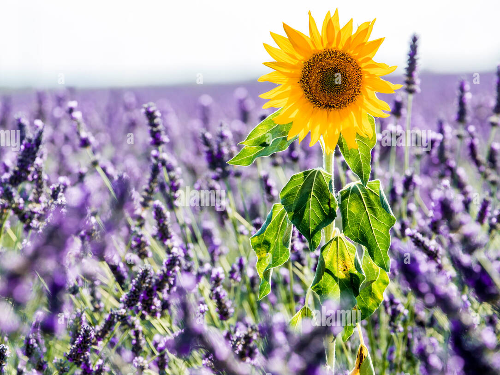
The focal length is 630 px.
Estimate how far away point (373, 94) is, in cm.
57.5
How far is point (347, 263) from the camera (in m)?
0.599
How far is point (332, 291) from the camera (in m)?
0.600
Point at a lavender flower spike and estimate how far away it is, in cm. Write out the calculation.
Pixel: (412, 68)
Opposite edges: (411, 94), (414, 33)
Span in the image = sqrt((414 - 411)^2 + (94 - 33)^2) = 61 px
Physical span ≈ 8.3 cm
Distance = focal length * physical span / span in the image = 630 * 8.3 / 61 = 85.7 cm
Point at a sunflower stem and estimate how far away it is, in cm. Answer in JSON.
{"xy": [328, 237], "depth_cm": 64.7}
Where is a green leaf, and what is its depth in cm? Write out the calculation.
Pixel: (271, 247)
Opposite edges: (259, 299), (280, 203)
Span in the image = sqrt((280 - 259)^2 + (299 - 203)^2) = 98 px
Physical span ≈ 9.7 cm
Distance = focal length * physical span / span in the image = 630 * 9.7 / 98 = 62.4 cm
